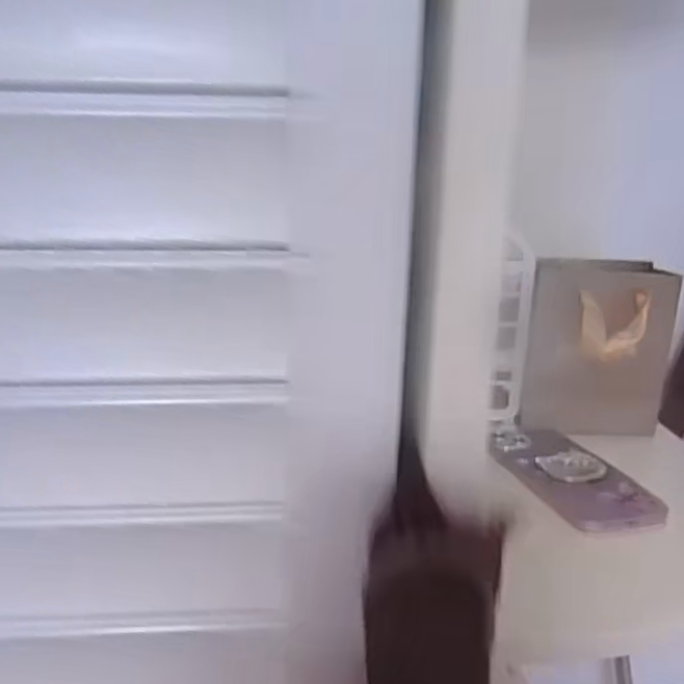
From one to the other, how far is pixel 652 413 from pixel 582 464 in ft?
0.421

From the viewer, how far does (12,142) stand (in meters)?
0.489

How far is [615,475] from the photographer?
1.881 ft

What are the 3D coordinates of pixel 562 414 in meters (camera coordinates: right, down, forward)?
(0.215, 0.070, 0.693)

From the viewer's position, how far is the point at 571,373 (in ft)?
2.238

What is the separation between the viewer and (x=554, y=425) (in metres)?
0.694

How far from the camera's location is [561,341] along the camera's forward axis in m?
0.675

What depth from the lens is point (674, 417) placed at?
0.927 m

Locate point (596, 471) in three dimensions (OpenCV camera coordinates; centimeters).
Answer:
(20.7, 10.6, 58.1)

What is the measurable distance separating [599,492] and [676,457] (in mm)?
535

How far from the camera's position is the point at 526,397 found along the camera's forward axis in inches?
27.34

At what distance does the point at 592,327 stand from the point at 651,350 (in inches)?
3.07

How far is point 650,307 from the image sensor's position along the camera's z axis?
64.6 centimetres

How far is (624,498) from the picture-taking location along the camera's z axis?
1.778 ft

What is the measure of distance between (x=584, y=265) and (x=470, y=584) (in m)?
0.515

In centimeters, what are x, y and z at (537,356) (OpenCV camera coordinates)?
(18.9, 1.4, 68.4)
